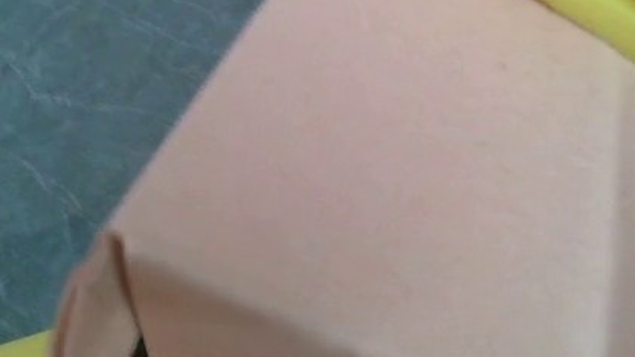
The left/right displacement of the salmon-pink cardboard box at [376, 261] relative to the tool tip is 0.3 cm to the right.
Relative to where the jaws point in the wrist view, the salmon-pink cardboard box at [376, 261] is 4.5 cm up.
